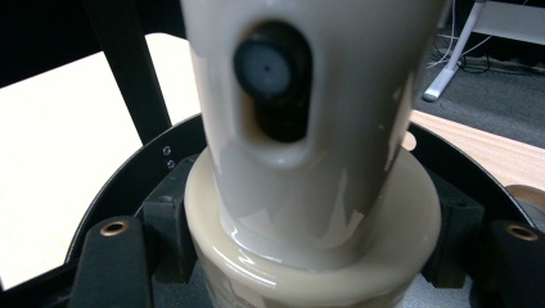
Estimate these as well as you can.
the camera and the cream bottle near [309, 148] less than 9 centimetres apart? yes
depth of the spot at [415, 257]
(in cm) Maybe 6.3 centimetres.
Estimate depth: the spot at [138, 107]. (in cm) It's roughly 18.5 centimetres from the lens.
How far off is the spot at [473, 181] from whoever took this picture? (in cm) Close to 18.4 centimetres.
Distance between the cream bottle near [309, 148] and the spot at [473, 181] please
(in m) Best guess: 0.190 metres.
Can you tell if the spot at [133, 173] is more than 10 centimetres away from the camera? yes
